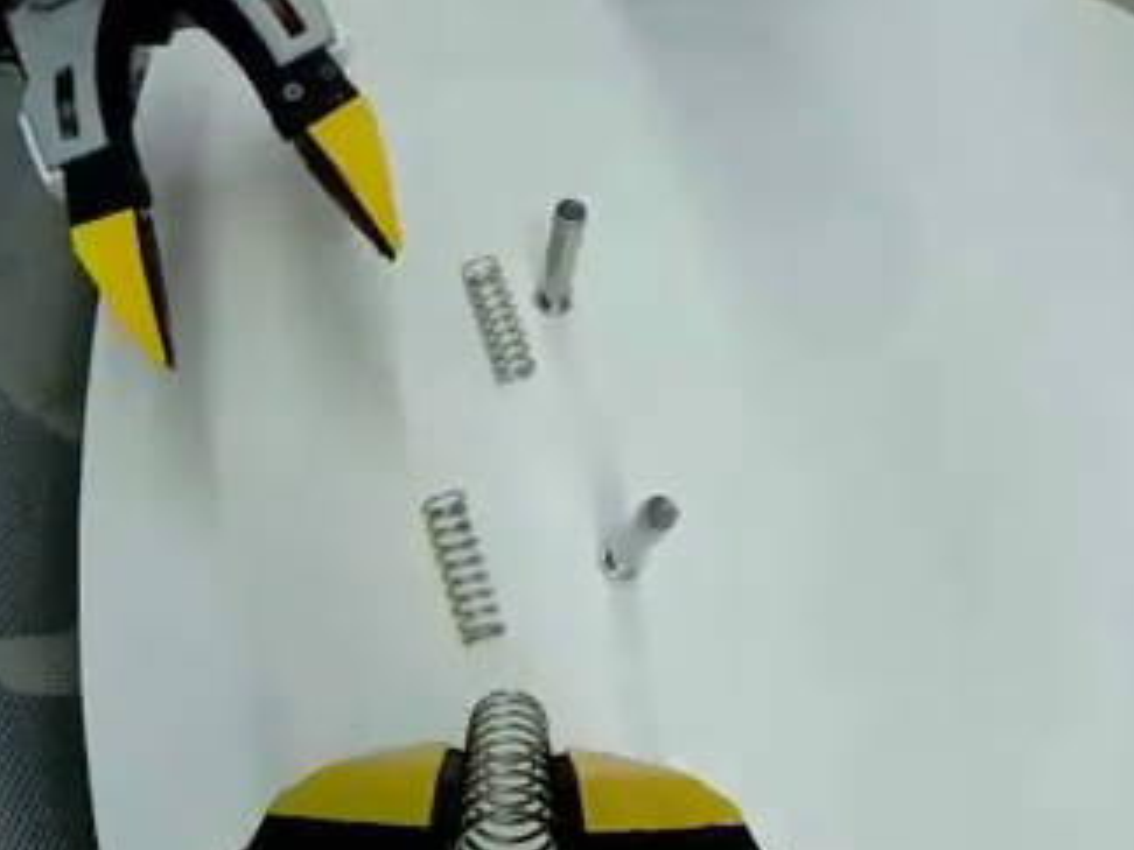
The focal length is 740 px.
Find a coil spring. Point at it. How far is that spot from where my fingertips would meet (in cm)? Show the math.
Where the fingertips would meet: at (513, 768), depth ≈ 12.5 cm
Coil spring: at (467, 575), depth ≈ 25.8 cm
Ahead = object depth − fingertip depth = 25.8 − 12.5 = 13.3 cm
Right of the fingertips ≈ -1.2 cm
Down from the fingertips ≈ -1.1 cm
Total distance = √(ahead² + right² + down²) = √(13.3² + (-1.2)² + (-1.1)²) = 13.4 cm
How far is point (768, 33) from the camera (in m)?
0.394
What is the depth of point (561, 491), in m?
0.273
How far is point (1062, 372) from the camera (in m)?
0.308
